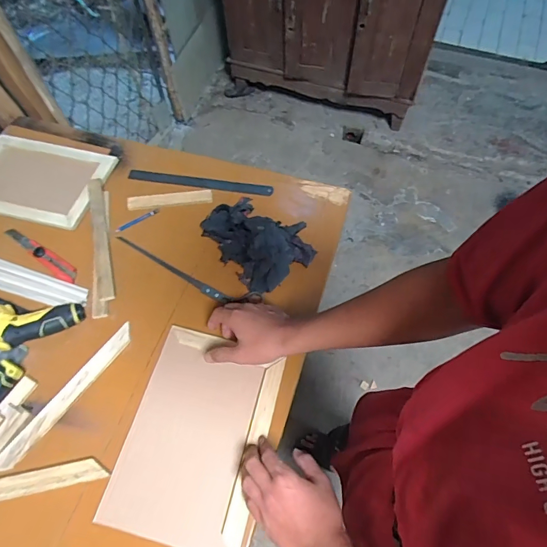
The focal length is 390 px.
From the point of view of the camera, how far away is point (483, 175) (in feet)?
6.329

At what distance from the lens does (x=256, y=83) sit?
2.073 metres

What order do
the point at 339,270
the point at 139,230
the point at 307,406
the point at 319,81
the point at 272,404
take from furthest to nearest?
the point at 319,81
the point at 339,270
the point at 307,406
the point at 139,230
the point at 272,404

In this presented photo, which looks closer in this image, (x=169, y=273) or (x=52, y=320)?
(x=52, y=320)

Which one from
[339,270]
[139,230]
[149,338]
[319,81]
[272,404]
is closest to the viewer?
[272,404]

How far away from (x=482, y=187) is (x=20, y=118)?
186.6cm

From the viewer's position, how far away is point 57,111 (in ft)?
3.364

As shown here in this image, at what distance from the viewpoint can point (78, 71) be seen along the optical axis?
1.588 metres

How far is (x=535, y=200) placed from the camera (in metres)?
0.339

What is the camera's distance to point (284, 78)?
1.967 metres

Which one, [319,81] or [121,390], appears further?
[319,81]

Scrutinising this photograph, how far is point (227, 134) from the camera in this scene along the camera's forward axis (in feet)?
6.572

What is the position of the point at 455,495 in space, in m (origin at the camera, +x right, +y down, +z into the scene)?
(0.139, 0.170, 0.298)

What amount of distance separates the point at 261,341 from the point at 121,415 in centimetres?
26.8

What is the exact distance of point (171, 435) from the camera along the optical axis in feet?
2.039

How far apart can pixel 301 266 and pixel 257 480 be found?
1.250 feet

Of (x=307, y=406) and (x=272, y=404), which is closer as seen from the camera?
(x=272, y=404)

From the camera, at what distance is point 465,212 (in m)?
1.797

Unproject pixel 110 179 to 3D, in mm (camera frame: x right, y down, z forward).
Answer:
(-355, -205, 850)

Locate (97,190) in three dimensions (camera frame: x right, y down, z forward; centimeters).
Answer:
(-37.0, -17.6, 82.3)

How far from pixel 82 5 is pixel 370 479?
1717mm

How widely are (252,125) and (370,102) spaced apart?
0.610 m

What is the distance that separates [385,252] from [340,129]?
818mm
